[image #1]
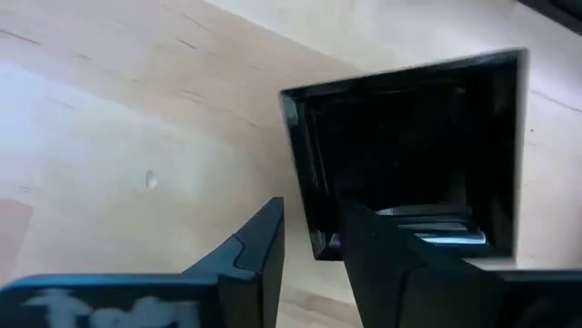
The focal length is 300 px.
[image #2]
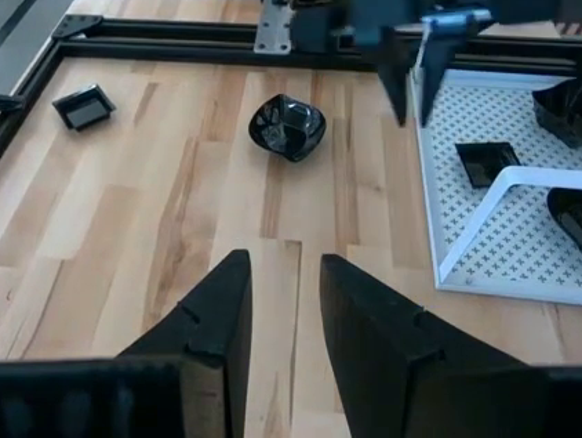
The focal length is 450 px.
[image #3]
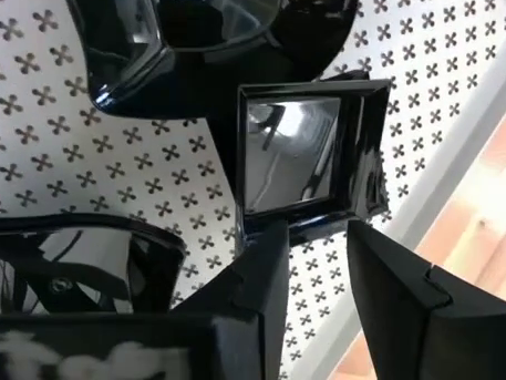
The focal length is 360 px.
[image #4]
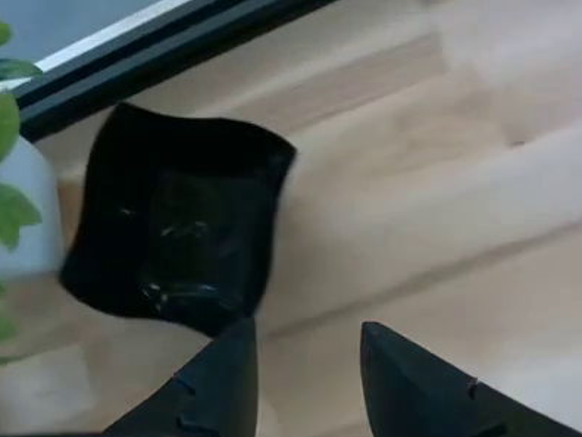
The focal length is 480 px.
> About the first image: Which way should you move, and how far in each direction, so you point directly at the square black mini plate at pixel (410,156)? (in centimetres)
Just 3.5 cm to the right and 1.9 cm up.
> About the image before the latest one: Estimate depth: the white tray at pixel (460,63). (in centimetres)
Its depth is about 17.4 cm.
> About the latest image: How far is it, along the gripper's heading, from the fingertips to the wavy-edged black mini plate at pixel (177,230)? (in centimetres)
About 10.6 cm along the axis.
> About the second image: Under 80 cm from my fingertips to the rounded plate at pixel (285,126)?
yep
